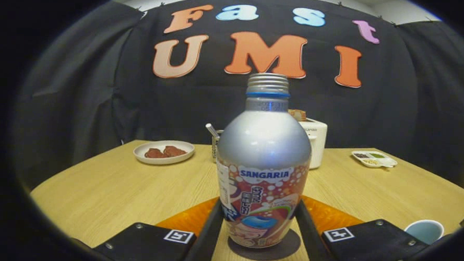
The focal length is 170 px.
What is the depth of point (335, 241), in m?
0.062
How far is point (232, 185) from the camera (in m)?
0.104
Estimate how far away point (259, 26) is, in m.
0.641
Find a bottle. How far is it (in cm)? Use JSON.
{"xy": [264, 149], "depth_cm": 9.3}
